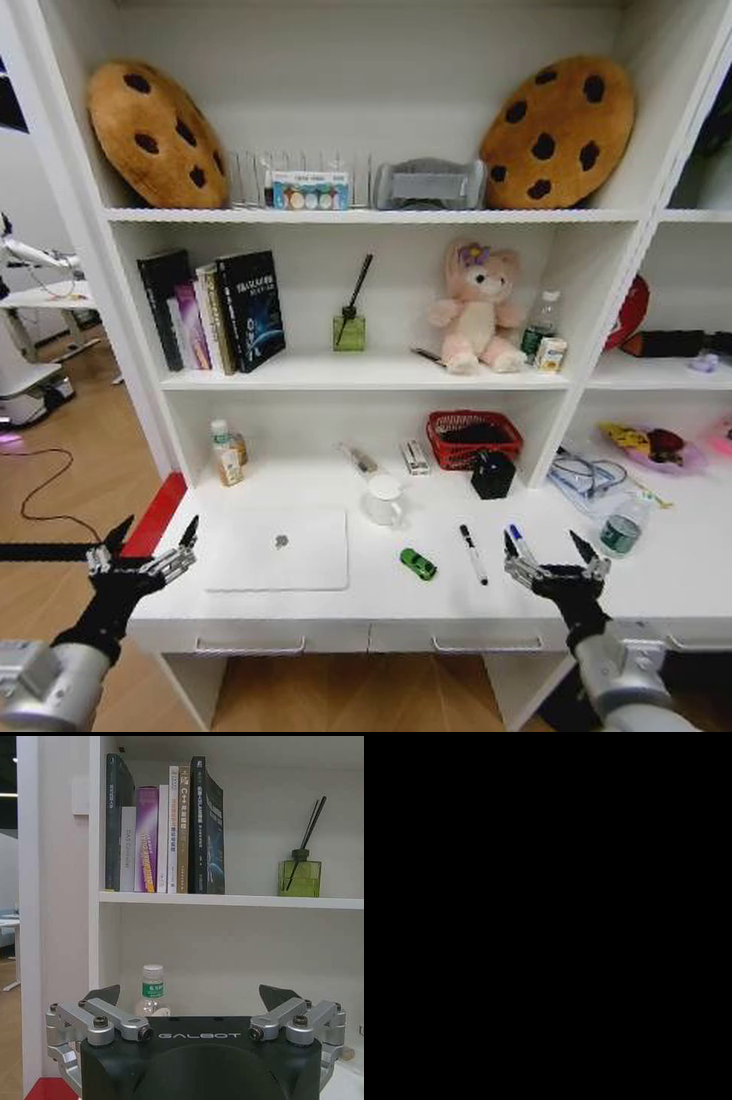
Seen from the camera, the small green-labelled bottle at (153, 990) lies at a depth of 564 mm.
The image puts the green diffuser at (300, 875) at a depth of 736 mm.
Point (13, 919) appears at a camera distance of 4350 mm.
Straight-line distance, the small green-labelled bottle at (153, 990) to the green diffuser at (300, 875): 455 mm.
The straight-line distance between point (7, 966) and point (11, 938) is 693 mm.
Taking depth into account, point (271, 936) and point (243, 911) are 101 mm apart.
